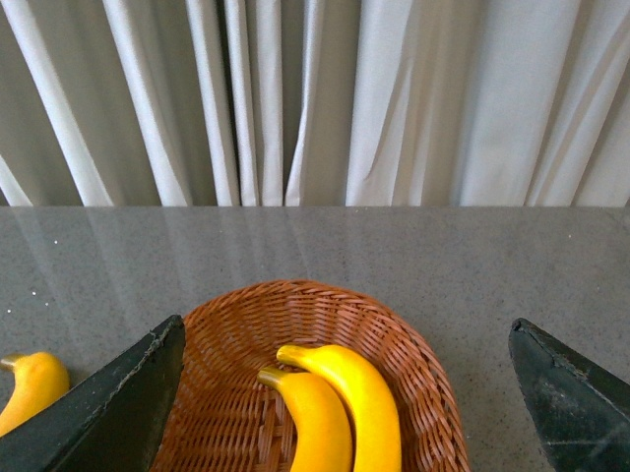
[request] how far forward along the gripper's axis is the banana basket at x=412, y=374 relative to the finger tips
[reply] around 142 millimeters
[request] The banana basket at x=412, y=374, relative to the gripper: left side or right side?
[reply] right
